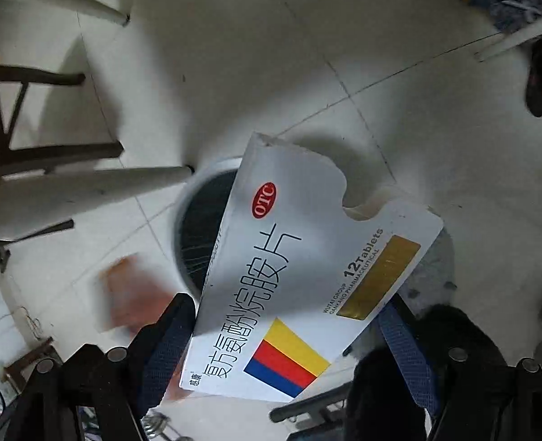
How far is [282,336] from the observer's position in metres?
0.109

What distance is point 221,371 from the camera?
11.8cm

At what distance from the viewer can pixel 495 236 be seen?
476mm

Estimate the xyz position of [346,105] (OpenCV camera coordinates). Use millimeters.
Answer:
(152, -236, 522)

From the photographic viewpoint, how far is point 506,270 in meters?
0.476

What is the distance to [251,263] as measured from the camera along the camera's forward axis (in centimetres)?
9.4

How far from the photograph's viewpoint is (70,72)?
0.678 meters

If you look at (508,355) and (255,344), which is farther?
(508,355)

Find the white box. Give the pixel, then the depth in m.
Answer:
(307, 277), 0.096 m

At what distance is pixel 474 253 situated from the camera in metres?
0.498

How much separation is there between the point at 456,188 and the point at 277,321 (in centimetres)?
55.4

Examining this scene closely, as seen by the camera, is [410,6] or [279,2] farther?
[279,2]

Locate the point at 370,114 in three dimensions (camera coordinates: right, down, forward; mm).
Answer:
(199, -216, 512)

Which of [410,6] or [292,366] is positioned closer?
[292,366]

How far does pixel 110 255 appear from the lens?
0.787m

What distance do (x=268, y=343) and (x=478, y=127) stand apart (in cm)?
60.9

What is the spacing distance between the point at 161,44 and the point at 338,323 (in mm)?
790
